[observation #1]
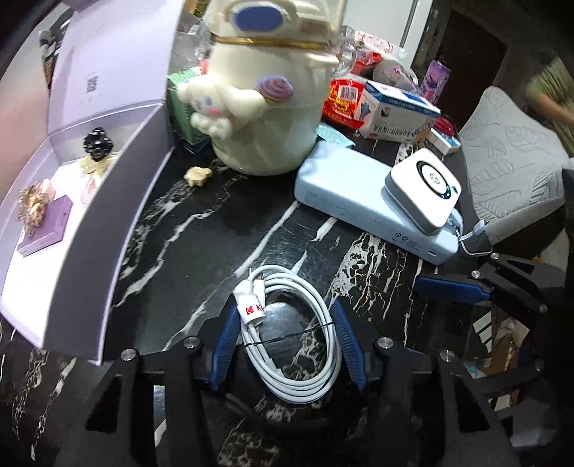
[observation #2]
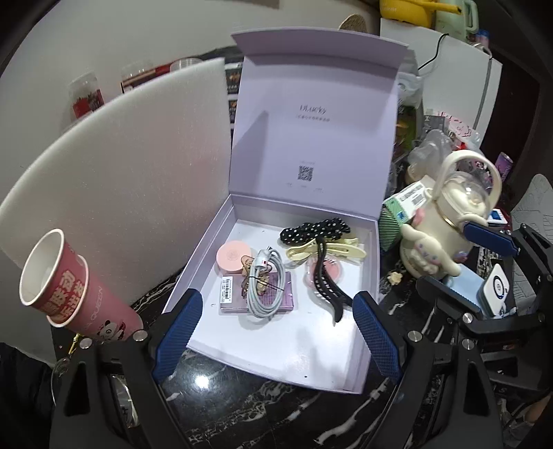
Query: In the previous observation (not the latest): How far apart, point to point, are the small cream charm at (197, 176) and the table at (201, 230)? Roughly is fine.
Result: 5 centimeters.
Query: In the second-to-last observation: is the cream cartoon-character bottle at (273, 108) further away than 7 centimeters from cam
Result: Yep.
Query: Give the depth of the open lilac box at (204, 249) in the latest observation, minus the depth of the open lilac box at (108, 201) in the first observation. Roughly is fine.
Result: 16 centimeters.
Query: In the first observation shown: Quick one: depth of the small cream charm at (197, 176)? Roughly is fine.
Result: 17 centimeters.
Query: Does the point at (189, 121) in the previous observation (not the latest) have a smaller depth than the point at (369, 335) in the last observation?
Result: Nope.
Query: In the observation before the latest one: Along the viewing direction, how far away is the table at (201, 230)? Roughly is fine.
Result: 16 centimeters.
